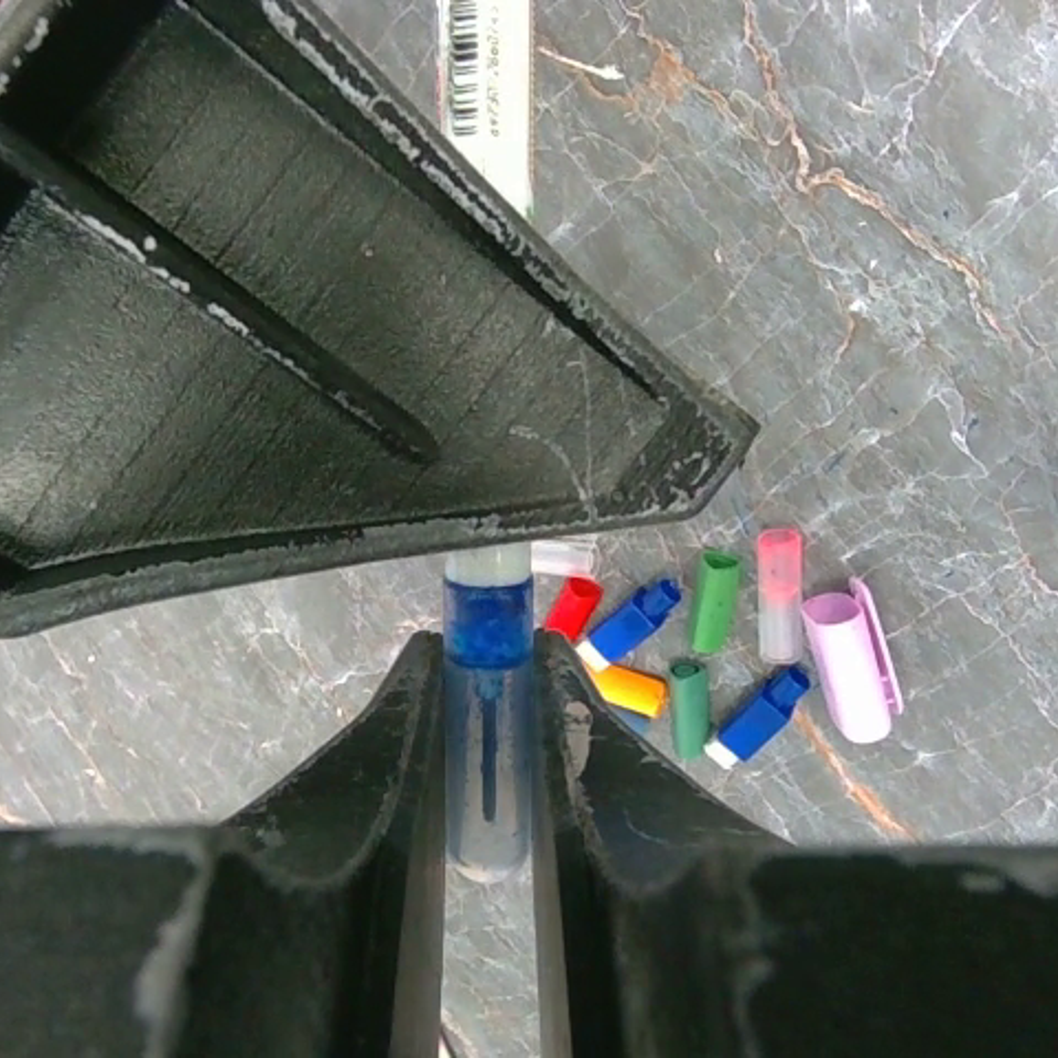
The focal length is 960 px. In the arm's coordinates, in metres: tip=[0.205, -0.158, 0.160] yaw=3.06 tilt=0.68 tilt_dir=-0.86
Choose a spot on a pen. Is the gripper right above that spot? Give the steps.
Pen: at (490, 728)
Spot straight below the gripper: (758, 405)
Offset right in the picture ≈ 0.015 m, after correcting for the viewing angle (in raw pixels, the point is left of the landing spot)
Offset up in the picture ≈ 0.006 m, after correcting for the viewing angle (in raw pixels, the point is below the landing spot)
Picture right, in the arm's axes = (cos(yaw), sin(yaw)) = (cos(3.06), sin(3.06)) = (-0.997, 0.082)
Picture up, in the arm's axes = (-sin(yaw), cos(yaw)) = (-0.082, -0.997)
Move = offset right · picture right + offset up · picture up = 0.015 · (-0.997, 0.082) + 0.006 · (-0.082, -0.997) = (-0.015, -0.005) m
Target = tip + move = (0.205, -0.158) + (-0.015, -0.005) = (0.190, -0.163) m
Distance to move = √((-0.015)² + (-0.005)²) = 0.016 m
Lined up (within 0.02 m)? 0.016 < 0.02, so yes
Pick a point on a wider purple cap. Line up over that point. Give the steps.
Wider purple cap: at (843, 662)
Spot straight below the gripper: (758, 405)
Offset right in the picture ≈ 0.036 m
Offset up in the picture ≈ -0.063 m
Picture right, in the arm's axes = (cos(yaw), sin(yaw)) = (cos(3.06), sin(3.06)) = (-0.997, 0.082)
Picture up, in the arm's axes = (-sin(yaw), cos(yaw)) = (-0.082, -0.997)
Move = offset right · picture right + offset up · picture up = 0.036 · (-0.997, 0.082) + (-0.063) · (-0.082, -0.997) = (-0.031, 0.066) m
Target = tip + move = (0.205, -0.158) + (-0.031, 0.066) = (0.174, -0.092) m
Distance to move = √((-0.031)² + 0.066²) = 0.073 m
Lined up already (within 0.02 m)? 0.073 ≥ 0.02, so no
